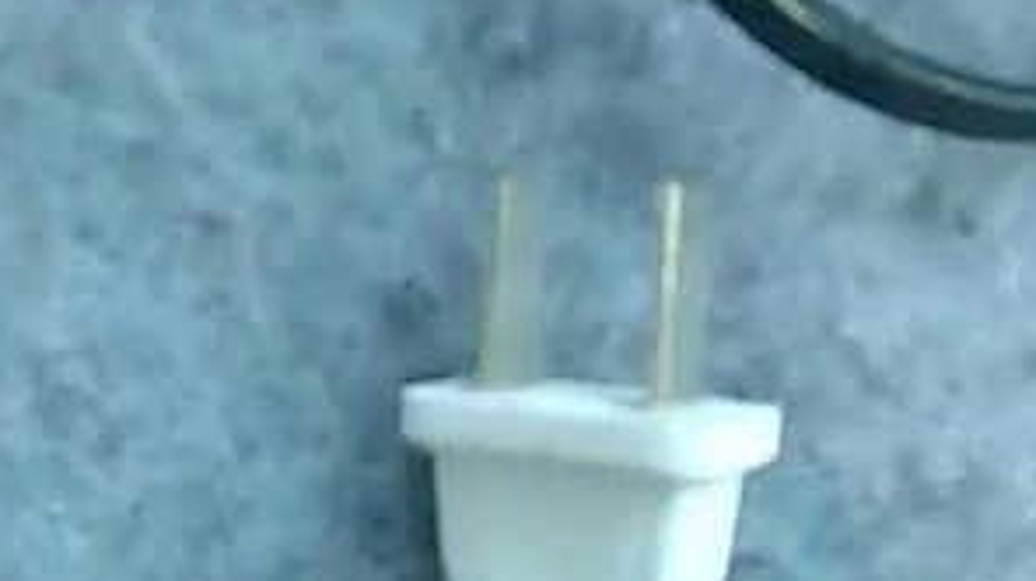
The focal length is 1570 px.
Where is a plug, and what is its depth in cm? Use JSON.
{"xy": [589, 498], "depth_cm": 11.5}
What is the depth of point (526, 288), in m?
0.118
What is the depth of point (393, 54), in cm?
11.8
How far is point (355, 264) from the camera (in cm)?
11.9
